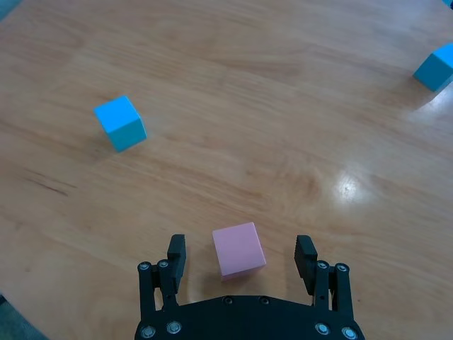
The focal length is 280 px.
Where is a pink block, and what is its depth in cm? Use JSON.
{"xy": [238, 246], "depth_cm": 18.6}
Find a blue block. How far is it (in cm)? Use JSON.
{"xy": [120, 120], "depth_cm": 23.1}
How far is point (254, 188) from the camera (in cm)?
24.0
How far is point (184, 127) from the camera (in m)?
0.266
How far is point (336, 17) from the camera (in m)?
0.352
